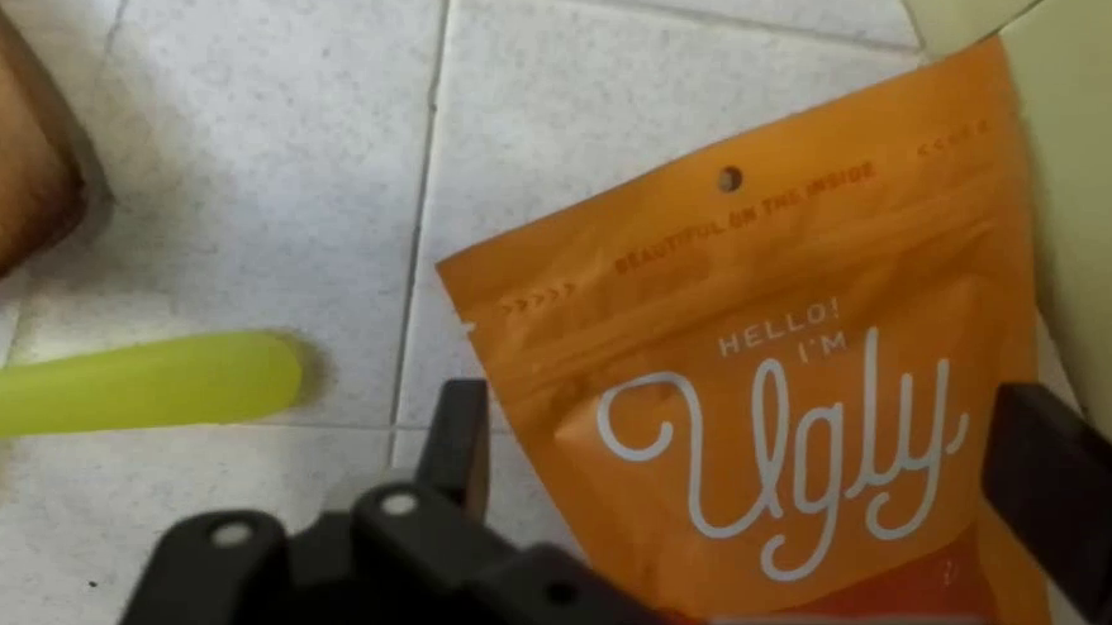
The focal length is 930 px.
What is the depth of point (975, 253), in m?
0.225
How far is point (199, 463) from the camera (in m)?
0.227
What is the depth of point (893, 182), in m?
0.212
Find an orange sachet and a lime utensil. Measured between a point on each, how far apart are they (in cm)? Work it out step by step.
Orange sachet: pixel (754, 277), depth ~ 21.8 cm
Lime utensil: pixel (120, 387), depth ~ 20.6 cm
Gap across the image ~ 14.5 cm
Depth gap = 21.8 - 20.6 = 1.2 cm
Total distance = sqrt(gap across the image**2 + depth gap**2) = sqrt(14.5**2 + 1.2**2) = 14.5 cm
